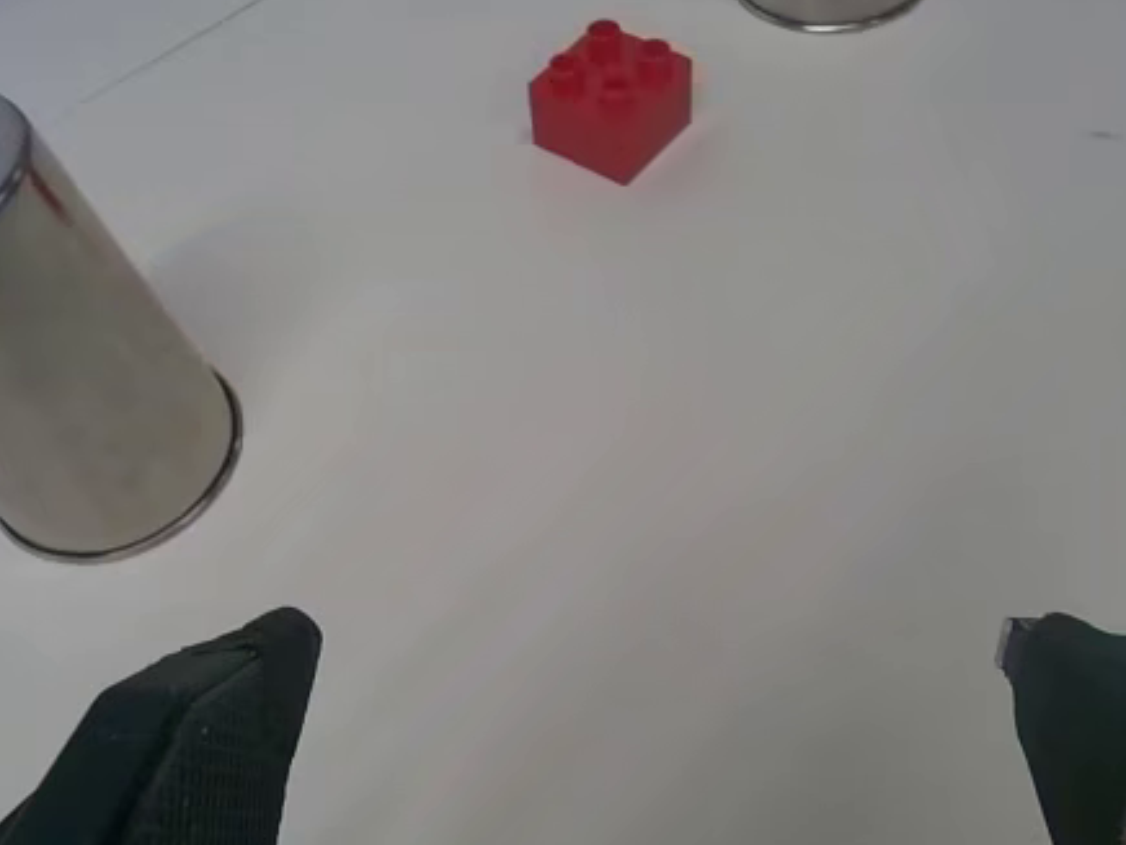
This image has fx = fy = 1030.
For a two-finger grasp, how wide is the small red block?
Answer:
around 43 mm
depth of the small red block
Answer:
around 274 mm
